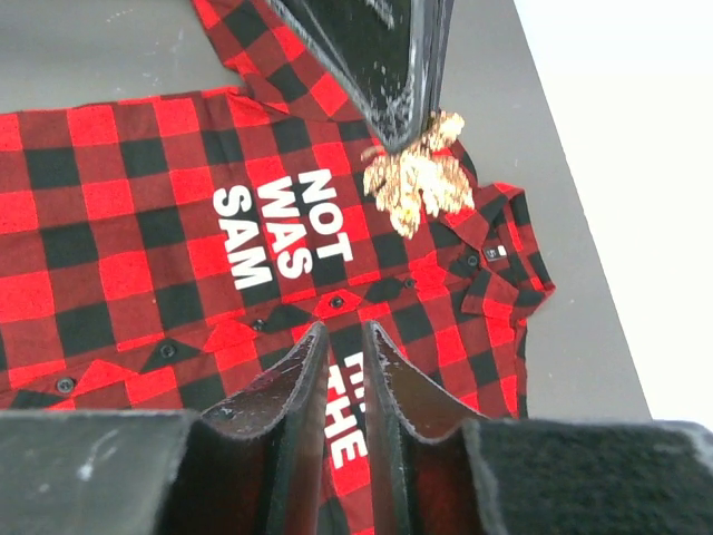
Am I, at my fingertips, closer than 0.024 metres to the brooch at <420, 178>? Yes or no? No
